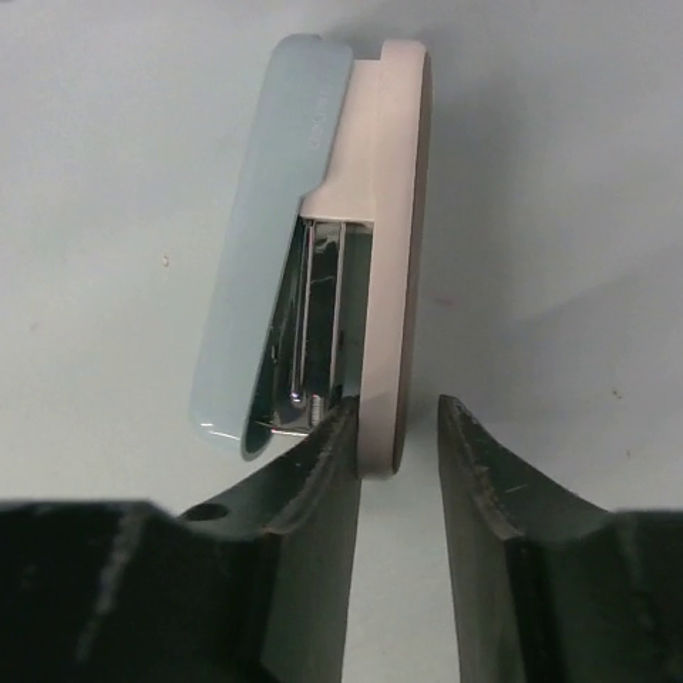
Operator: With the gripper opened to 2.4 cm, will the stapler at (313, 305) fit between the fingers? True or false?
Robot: False.
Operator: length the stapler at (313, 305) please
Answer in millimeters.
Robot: Approximately 93 mm.
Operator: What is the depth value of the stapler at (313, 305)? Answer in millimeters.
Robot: Approximately 133 mm.
